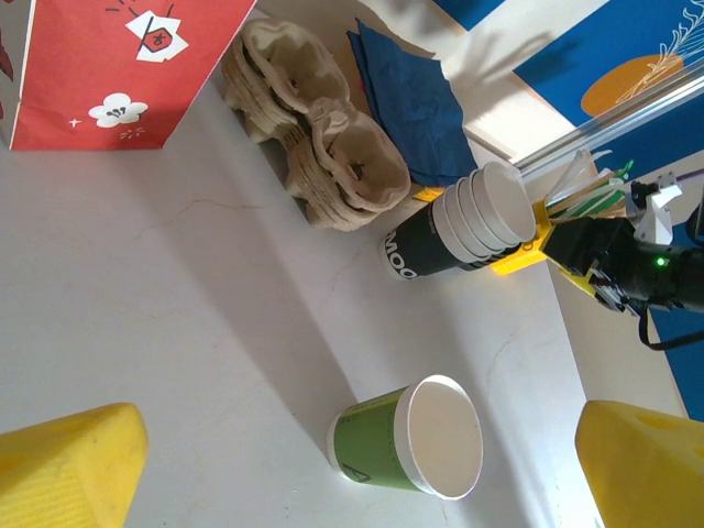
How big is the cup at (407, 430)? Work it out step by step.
Physical size ~ 12.5 cm
Opposite edges: (335, 417), (482, 444)
Size in the image = sqrt((482 - 335)**2 + (444 - 417)**2) = 149 px
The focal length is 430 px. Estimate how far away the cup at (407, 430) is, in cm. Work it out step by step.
Depth = focal length * physical size / size in the image = 430 * 12.5 / 149 = 36.1 cm
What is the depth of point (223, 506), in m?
0.304
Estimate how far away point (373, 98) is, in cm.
50.5
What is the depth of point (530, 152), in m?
0.940
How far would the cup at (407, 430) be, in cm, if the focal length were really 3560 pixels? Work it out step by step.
Depth = focal length * physical size / size in the image = 3560 * 12.5 / 149 = 298.7 cm
